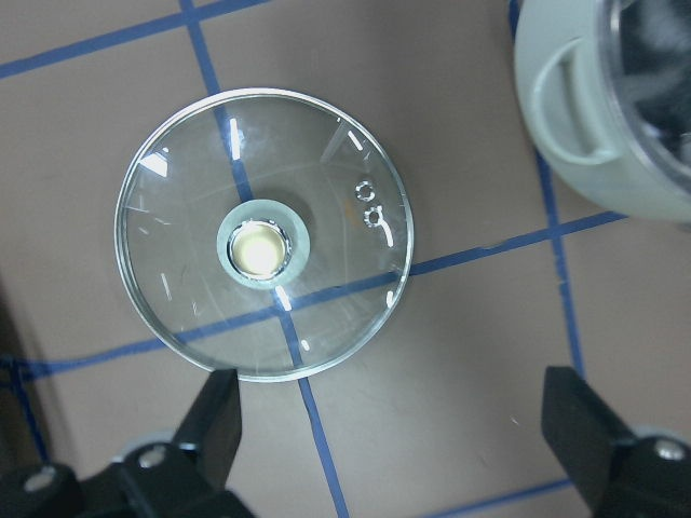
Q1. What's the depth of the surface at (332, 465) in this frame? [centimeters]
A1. 45.0cm

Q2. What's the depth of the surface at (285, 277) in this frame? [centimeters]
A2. 37.3cm

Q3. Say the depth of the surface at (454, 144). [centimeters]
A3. 40.5cm

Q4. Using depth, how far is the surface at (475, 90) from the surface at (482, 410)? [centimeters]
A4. 27.3cm

